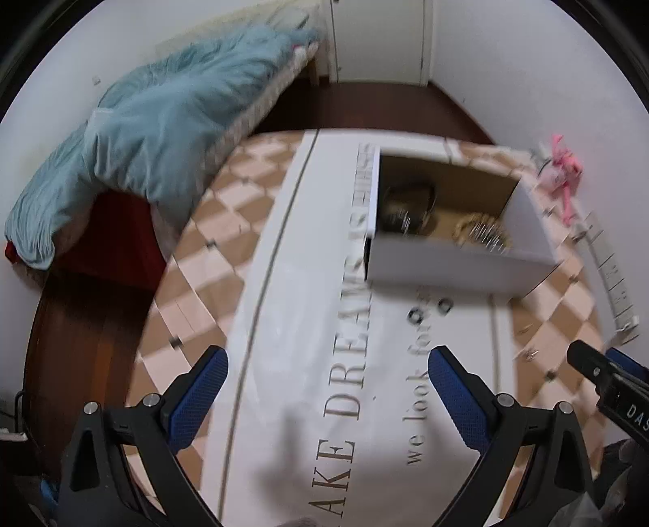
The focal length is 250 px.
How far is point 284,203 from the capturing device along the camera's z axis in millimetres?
299

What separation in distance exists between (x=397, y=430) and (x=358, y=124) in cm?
153.6

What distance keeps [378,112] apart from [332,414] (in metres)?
1.736

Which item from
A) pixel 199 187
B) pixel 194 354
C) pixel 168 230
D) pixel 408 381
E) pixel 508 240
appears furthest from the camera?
pixel 199 187

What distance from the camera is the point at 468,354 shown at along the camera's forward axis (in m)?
0.188

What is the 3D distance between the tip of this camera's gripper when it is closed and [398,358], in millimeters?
95

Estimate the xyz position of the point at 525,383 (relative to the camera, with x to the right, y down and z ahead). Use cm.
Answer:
(19.0, 10.3, 16.3)

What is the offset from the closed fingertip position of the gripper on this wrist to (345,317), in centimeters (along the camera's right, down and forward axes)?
(1.8, 0.2, 8.7)

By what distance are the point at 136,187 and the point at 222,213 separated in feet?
0.540

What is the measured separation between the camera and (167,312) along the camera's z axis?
23.3 centimetres

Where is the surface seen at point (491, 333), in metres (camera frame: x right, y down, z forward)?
(0.157, 0.054, 0.194)

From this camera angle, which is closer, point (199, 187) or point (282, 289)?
point (282, 289)

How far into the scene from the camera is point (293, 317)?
0.221m

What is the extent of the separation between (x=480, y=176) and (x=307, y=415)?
0.962ft

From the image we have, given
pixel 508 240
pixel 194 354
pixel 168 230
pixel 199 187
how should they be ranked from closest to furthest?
pixel 194 354 → pixel 508 240 → pixel 168 230 → pixel 199 187

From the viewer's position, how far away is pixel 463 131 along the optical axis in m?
1.243

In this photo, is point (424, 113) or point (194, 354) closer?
point (194, 354)

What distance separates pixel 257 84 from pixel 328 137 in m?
0.363

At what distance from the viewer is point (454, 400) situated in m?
0.079

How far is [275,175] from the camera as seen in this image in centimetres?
33.2

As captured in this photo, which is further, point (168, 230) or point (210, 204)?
point (168, 230)

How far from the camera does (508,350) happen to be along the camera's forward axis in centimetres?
18.2

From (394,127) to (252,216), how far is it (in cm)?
136.1

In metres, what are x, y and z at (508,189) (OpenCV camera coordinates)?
(0.215, -0.102, 0.222)

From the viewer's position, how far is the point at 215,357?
0.312ft

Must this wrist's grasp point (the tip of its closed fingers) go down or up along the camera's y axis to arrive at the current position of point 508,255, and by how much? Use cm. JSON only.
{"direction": "up", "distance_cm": 5.1}

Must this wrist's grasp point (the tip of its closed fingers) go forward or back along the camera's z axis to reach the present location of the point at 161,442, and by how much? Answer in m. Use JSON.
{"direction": "back", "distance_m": 0.085}
